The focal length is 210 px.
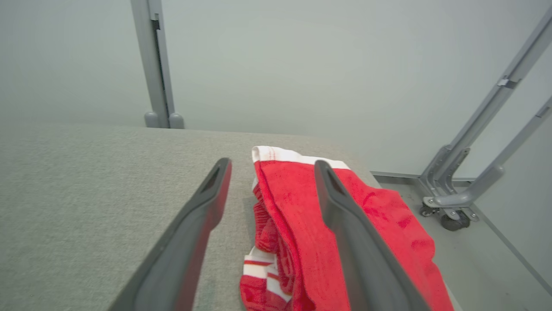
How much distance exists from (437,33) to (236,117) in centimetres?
59.0

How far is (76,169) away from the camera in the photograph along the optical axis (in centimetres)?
23.8

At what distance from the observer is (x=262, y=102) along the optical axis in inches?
24.53

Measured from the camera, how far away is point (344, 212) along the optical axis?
0.074 metres

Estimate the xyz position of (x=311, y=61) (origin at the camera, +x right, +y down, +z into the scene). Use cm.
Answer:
(9.8, -24.4, 55.8)

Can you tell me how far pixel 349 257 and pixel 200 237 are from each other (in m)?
0.050

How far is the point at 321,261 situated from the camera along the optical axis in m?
0.143

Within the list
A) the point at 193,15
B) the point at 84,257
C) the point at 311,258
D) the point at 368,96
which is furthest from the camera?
the point at 368,96

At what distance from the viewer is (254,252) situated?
188 millimetres

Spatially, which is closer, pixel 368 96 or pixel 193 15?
pixel 193 15

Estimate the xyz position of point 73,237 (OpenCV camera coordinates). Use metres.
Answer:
(-0.180, 0.076, 0.180)

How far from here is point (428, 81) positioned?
61.1cm

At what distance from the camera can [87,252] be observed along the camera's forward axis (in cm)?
17.3

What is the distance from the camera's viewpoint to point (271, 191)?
17.3cm

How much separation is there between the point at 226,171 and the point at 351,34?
56.5cm

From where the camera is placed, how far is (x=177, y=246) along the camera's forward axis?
64 millimetres

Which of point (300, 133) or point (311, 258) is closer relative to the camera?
point (311, 258)

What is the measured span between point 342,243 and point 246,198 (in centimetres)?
18.9

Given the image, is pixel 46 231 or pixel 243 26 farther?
pixel 243 26

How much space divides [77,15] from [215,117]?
38.4 centimetres

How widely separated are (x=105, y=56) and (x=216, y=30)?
28.6 cm

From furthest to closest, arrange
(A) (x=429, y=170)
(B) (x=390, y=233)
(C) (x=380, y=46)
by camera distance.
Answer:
(A) (x=429, y=170) → (C) (x=380, y=46) → (B) (x=390, y=233)

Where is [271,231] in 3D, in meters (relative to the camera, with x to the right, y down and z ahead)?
(-0.003, 0.068, 0.181)
